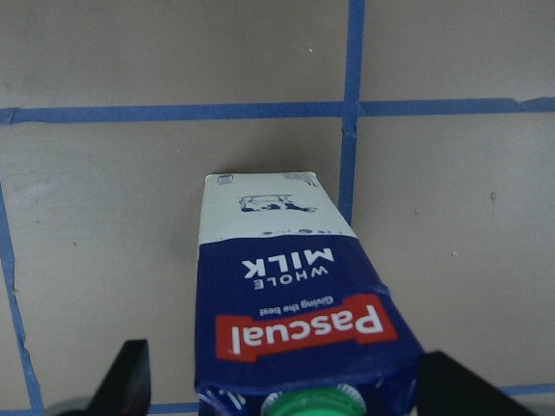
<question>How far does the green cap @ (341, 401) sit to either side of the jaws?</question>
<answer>Approximately 0.016m right.</answer>
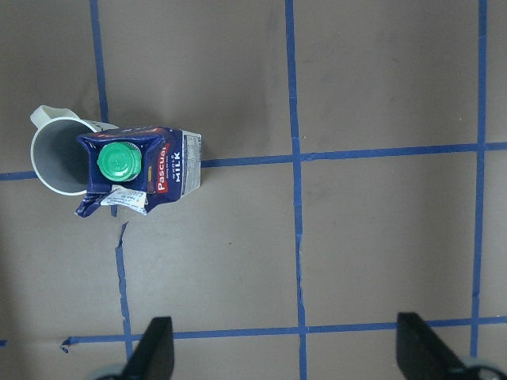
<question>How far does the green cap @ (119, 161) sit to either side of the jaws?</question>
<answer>Approximately 0.119m left.</answer>
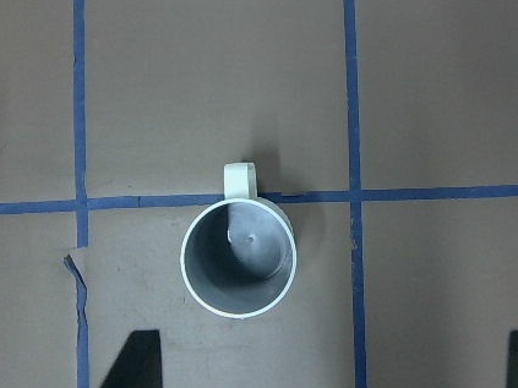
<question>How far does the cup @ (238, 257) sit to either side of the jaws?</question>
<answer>Approximately 0.057m left.</answer>
